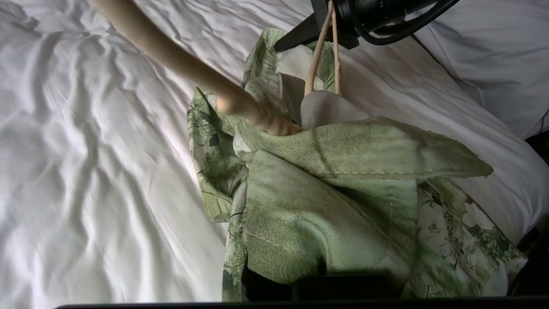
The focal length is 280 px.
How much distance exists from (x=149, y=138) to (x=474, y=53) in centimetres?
118.3

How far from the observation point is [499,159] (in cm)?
48.6

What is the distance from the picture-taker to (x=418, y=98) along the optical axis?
0.53m

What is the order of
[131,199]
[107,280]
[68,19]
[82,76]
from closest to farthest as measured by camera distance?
1. [107,280]
2. [131,199]
3. [82,76]
4. [68,19]

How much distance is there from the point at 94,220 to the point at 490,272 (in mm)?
499

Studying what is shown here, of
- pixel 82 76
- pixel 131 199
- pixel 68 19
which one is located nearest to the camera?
pixel 131 199

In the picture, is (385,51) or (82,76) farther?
(385,51)

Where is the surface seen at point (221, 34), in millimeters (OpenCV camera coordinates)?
(-98, -226, 504)

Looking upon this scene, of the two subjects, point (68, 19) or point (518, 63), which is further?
point (518, 63)

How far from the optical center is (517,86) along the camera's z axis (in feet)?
3.16

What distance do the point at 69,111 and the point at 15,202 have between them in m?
0.13

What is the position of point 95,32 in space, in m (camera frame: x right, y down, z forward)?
(-0.292, -0.203, 0.442)

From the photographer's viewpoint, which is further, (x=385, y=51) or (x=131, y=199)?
(x=385, y=51)

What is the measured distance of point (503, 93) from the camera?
100.4 centimetres

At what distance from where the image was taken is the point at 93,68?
0.40 m

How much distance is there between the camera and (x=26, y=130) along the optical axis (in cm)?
33.4

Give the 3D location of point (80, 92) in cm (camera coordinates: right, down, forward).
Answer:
(-26.9, -9.0, 37.7)

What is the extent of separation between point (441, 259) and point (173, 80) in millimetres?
460

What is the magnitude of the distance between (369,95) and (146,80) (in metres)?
0.38

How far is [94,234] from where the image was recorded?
0.29 metres

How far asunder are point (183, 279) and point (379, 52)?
55.1 cm

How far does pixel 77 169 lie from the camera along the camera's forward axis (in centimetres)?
32.6

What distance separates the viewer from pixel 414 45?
626mm
